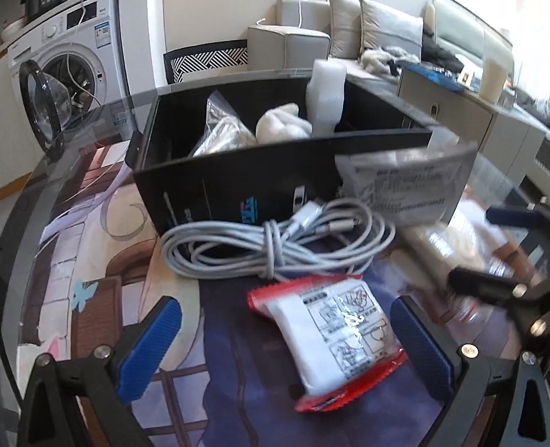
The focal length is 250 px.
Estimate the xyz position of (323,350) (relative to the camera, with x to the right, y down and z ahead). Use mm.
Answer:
(20, 53, 94)

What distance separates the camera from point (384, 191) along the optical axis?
0.136 metres

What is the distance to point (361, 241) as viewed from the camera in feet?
0.438

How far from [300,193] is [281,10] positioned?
157.7 centimetres

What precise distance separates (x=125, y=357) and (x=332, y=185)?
0.430 ft

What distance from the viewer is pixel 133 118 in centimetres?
35.2

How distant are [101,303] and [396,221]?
7.86 inches

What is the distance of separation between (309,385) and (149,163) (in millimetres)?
127

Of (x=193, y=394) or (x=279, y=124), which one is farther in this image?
(x=279, y=124)

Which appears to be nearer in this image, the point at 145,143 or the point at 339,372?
the point at 339,372

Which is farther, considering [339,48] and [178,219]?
[339,48]

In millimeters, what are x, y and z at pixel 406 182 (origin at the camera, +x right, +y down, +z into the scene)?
(75, -23, 127)

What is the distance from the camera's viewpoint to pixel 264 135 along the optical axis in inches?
7.11

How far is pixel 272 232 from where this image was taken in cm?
12.6

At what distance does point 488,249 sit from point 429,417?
15.4 cm

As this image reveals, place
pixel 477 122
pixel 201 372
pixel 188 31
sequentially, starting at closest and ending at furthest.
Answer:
1. pixel 201 372
2. pixel 477 122
3. pixel 188 31

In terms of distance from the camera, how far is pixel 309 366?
0.089 meters

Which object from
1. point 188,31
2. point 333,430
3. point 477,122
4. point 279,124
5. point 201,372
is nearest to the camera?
point 333,430

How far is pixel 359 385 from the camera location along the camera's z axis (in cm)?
9.1

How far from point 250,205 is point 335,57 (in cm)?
146.5

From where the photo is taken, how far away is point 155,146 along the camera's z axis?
13.2 cm

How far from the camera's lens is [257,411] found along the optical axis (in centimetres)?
9.4

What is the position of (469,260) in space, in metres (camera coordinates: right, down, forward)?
(0.125, 0.024, 0.124)
